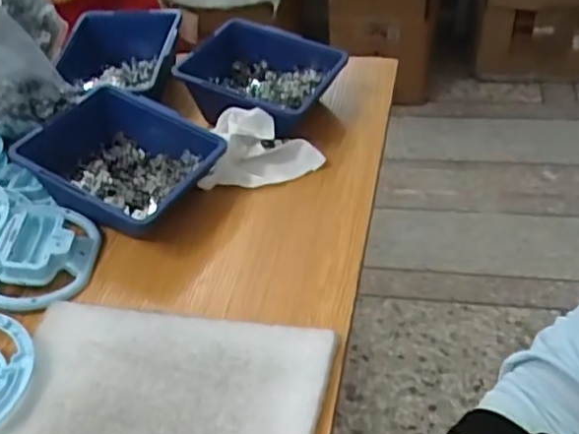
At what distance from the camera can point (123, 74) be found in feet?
2.241

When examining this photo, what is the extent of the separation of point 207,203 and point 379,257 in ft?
3.009

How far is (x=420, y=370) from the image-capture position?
1226 mm

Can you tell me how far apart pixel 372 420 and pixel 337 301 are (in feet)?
2.511

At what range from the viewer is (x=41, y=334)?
0.453 metres

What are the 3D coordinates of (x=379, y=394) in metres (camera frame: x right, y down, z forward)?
(0.169, 0.331, 1.197)

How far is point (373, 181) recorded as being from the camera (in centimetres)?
55.3

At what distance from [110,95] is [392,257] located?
3.116 feet

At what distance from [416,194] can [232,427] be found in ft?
3.953

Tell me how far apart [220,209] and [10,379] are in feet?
0.682

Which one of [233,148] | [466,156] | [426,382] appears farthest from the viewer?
[466,156]

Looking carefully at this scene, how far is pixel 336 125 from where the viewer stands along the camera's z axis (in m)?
0.633

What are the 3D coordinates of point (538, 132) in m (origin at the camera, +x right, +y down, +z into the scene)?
(0.643, -0.219, 1.649)

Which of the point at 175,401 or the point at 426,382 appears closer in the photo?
the point at 175,401

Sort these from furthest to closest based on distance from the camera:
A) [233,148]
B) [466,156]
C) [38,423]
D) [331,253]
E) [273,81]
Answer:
[466,156] > [273,81] > [233,148] > [331,253] > [38,423]

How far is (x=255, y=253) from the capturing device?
0.497m

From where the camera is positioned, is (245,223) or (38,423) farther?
(245,223)

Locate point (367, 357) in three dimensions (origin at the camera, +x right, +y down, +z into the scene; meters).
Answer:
(0.154, 0.276, 1.255)

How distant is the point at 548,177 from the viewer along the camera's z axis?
153.4cm

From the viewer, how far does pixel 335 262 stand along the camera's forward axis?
1.602 ft

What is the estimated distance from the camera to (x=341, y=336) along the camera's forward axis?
43.9cm

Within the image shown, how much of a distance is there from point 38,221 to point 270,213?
0.607ft

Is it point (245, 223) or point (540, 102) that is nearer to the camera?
point (245, 223)
